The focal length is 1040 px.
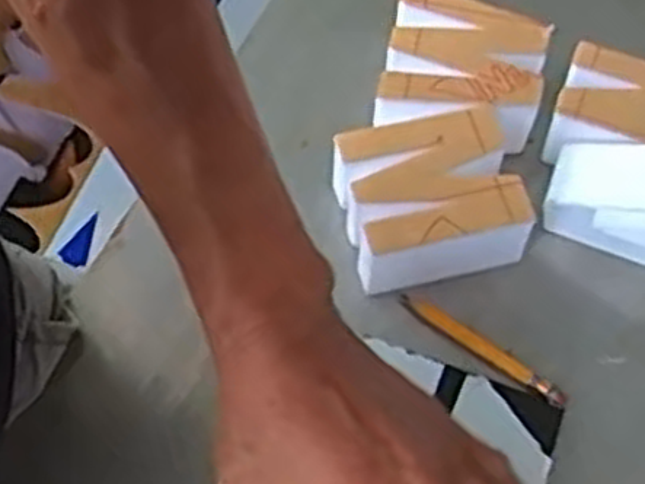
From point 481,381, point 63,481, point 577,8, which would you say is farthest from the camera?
point 577,8

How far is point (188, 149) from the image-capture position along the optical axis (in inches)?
15.22

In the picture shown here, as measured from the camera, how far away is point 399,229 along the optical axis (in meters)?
0.488

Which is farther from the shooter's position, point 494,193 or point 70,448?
point 70,448

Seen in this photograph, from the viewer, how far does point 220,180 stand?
0.389m

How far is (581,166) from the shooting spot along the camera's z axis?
51.8 centimetres

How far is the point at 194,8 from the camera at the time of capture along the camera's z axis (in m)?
0.388

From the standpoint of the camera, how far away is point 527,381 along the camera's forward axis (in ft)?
1.611

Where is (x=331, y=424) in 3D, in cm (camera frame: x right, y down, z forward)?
(0.3, 6.9, 39.1)

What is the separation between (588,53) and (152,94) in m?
0.263

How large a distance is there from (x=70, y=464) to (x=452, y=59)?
29.2cm

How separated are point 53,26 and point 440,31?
232mm

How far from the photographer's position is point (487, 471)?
423 millimetres

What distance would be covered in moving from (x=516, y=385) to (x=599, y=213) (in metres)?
0.096

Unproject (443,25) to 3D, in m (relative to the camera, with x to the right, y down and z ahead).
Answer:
(0.065, -0.115, 0.551)

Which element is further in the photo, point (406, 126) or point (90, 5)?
point (406, 126)

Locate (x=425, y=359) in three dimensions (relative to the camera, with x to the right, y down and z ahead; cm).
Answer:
(5.0, 5.6, 49.6)

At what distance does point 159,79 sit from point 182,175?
36 mm

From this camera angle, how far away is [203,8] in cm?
39.1

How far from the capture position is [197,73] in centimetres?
38.9

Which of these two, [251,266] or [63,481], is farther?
[63,481]

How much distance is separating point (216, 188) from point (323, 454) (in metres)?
0.107

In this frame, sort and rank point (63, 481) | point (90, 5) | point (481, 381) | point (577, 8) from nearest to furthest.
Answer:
point (90, 5)
point (481, 381)
point (63, 481)
point (577, 8)
